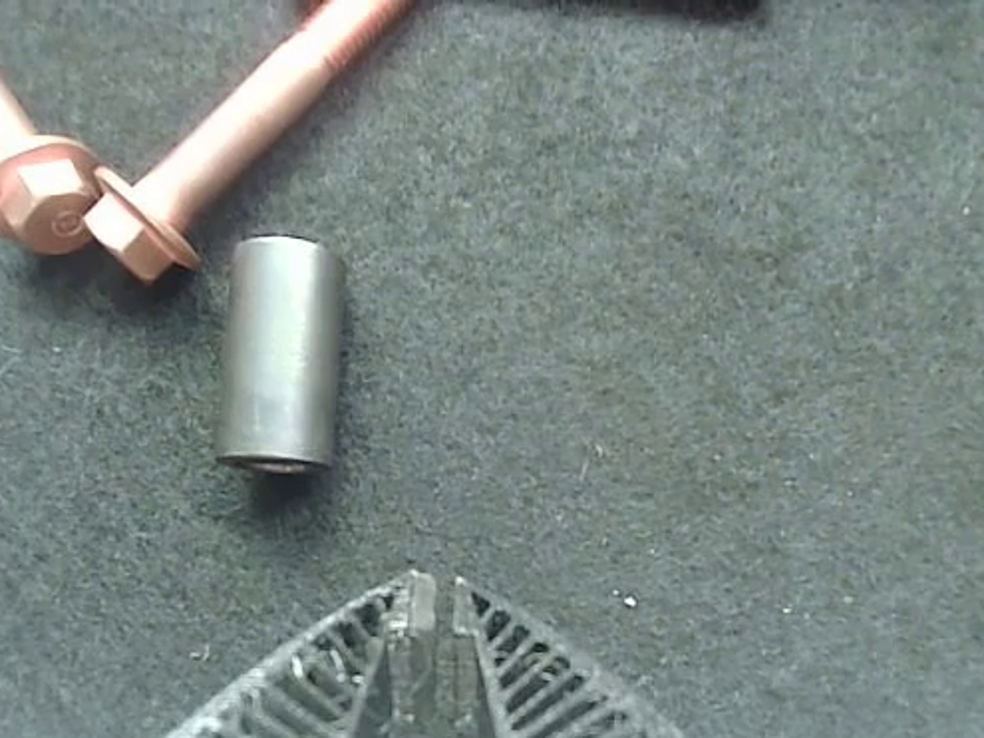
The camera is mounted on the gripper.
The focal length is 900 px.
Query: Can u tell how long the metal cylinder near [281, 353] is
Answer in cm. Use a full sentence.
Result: A ruler laid along the metal cylinder near [281, 353] would read about 3.7 centimeters.
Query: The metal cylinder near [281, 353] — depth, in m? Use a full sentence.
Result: The range from the camera to the metal cylinder near [281, 353] is 0.143 meters.
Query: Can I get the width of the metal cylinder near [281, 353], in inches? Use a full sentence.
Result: To grasp the metal cylinder near [281, 353], the gripper must open about 0.7 inches.
